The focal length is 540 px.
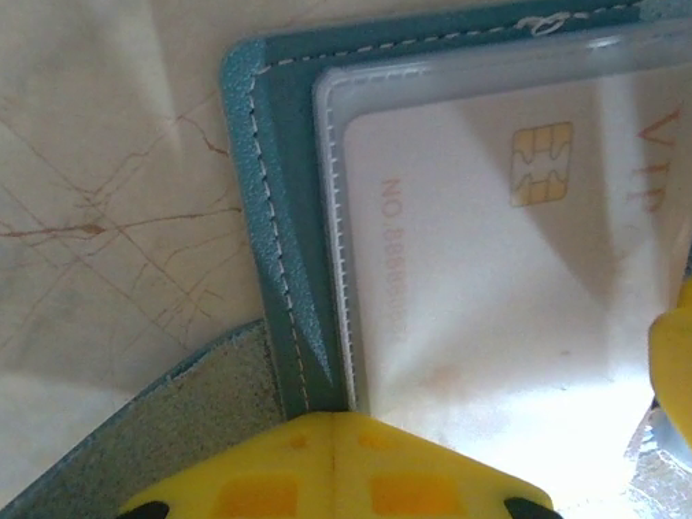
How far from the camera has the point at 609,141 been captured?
8.0 cm

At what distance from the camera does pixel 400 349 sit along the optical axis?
8.7 cm

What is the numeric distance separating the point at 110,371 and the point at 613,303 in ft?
0.277

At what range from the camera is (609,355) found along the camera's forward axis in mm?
102

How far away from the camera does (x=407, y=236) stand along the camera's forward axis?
7.8cm

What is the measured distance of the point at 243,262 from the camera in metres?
0.079

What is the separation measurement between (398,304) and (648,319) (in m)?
0.051

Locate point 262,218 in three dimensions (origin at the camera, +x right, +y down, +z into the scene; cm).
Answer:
(-1.2, -0.6, 7.5)

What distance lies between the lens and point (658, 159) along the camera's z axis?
3.32 inches

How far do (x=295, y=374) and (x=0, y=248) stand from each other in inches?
1.78

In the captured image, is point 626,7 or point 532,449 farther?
point 532,449

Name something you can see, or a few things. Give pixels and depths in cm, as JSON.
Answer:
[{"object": "white credit card", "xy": [515, 263], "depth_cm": 8.5}]

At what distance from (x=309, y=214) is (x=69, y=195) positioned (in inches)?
1.23

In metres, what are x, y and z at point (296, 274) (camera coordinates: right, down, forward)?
(-0.007, 0.002, 0.079)

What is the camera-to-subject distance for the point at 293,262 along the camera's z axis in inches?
3.06

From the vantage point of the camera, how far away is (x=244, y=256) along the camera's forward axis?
3.10 inches

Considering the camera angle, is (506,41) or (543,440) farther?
(543,440)
